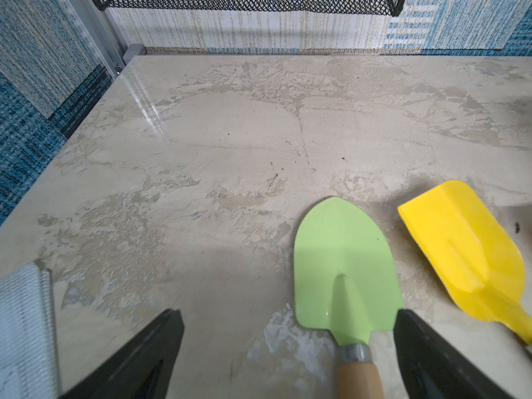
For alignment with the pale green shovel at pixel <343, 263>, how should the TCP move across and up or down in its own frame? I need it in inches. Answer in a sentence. To center the pale green shovel at pixel <343, 263> on the tool axis, the gripper moves 1.5 in right and 1.0 in down.
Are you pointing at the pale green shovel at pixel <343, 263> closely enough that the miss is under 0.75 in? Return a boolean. false
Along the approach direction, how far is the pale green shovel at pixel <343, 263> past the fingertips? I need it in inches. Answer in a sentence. Counting only the direction the gripper points, the pale green shovel at pixel <343, 263> is ahead of the jaw tips by 2.3 in.
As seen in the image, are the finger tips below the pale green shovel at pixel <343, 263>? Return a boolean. True.
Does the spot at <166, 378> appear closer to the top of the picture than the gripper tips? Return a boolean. False.
